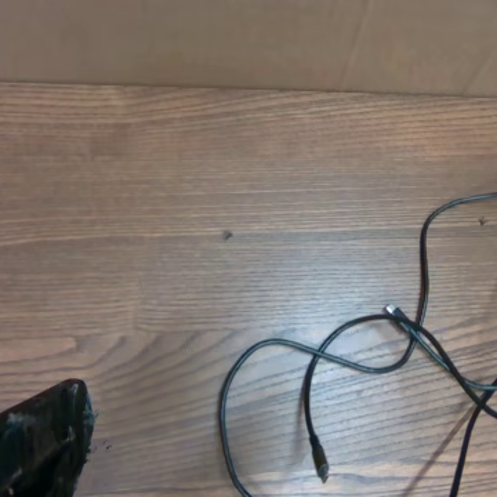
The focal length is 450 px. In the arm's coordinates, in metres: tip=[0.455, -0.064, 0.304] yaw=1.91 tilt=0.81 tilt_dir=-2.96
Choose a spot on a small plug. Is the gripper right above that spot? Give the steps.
Small plug: at (319, 456)
Where the gripper would land: (254, 407)
Gap right in the image ≈ 0.056 m
Gap up in the image ≈ -0.039 m
Image right, in the arm's axes = (cos(yaw), sin(yaw)) = (cos(1.91), sin(1.91)) = (-0.333, 0.943)
Image up, in the arm's axes = (-sin(yaw), cos(yaw)) = (-0.943, -0.333)
Move = gap right × image right + gap up × image up = 0.056 × (-0.333, 0.943) + (-0.039) × (-0.943, -0.333) = (0.018, 0.066) m
Target = tip + move = (0.455, -0.064) + (0.018, 0.066) = (0.473, 0.002) m
Distance to move = √(0.018² + 0.066²) = 0.068 m
Lined up (within 0.02 m)? 0.068 ≥ 0.02, so no
